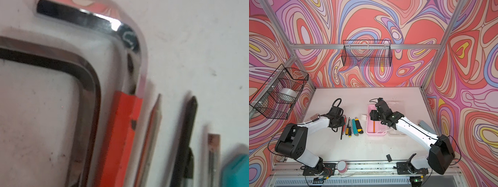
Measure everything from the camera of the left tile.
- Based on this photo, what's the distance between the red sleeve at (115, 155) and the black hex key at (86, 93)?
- 2.6 cm
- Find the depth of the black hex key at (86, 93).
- 10.3 cm
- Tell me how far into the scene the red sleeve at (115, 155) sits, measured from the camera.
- 10.3 cm
